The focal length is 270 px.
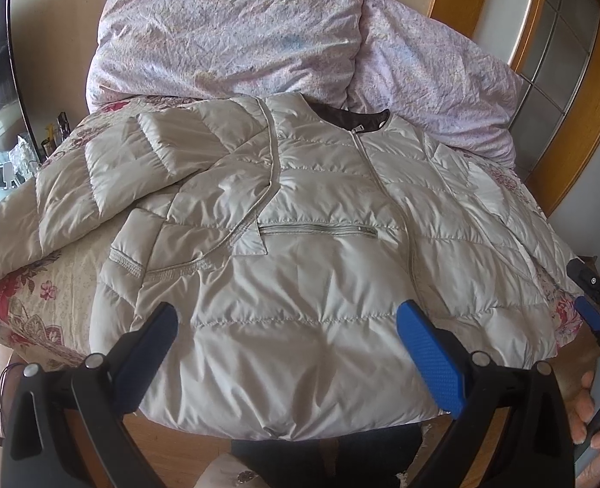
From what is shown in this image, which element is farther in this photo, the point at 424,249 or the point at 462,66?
the point at 462,66

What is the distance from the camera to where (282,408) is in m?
0.150

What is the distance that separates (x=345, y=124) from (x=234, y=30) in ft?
1.049

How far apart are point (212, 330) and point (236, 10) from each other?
1.950 feet

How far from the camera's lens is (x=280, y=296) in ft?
0.694

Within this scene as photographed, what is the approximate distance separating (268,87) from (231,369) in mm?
517

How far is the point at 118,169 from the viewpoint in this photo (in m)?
0.265

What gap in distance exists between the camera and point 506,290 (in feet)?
0.922

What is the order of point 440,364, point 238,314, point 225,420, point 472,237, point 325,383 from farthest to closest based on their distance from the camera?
point 472,237, point 238,314, point 325,383, point 225,420, point 440,364

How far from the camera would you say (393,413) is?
162mm

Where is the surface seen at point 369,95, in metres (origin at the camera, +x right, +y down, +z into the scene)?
(0.162, -0.334, 0.521)

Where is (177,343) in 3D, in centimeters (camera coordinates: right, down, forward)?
(-9.3, 7.8, 17.9)

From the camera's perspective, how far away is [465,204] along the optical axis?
1.224ft

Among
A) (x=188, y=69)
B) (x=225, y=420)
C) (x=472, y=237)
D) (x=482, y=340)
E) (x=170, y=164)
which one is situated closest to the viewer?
(x=225, y=420)

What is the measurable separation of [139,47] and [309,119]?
42.7cm

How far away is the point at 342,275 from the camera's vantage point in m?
0.231

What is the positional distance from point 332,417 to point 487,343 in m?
0.205

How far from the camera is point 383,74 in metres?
0.495

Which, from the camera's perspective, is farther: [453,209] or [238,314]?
[453,209]

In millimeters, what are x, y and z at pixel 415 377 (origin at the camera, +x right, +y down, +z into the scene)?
(93, 107, 179)

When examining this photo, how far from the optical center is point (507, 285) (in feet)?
0.939

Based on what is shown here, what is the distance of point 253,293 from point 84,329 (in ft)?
0.584
